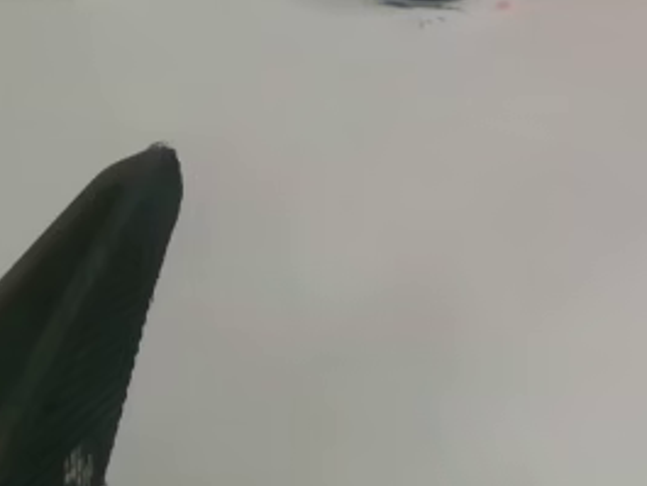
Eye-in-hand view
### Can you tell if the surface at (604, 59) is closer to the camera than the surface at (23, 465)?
no

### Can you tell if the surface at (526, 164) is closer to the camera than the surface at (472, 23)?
yes

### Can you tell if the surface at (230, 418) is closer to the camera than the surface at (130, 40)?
yes

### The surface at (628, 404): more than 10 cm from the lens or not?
yes

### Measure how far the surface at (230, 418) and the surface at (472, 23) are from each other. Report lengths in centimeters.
about 27.5 cm

